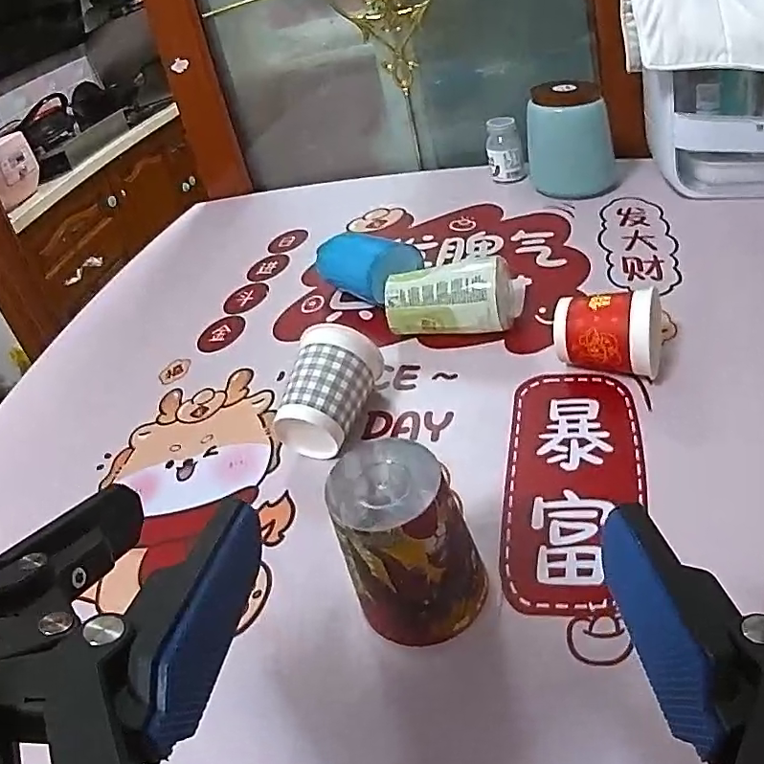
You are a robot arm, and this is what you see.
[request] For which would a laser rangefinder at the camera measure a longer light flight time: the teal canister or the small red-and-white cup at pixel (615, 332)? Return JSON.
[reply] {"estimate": "the teal canister"}
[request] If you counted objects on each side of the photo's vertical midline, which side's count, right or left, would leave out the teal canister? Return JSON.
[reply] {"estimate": "left"}
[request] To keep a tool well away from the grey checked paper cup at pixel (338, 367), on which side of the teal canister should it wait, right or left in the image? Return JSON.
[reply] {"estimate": "right"}
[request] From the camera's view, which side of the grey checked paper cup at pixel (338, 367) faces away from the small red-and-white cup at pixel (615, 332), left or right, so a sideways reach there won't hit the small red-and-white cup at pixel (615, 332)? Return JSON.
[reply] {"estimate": "left"}
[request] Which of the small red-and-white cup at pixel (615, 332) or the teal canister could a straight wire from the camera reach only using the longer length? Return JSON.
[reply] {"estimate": "the teal canister"}
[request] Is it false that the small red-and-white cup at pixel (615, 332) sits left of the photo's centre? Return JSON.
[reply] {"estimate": "yes"}
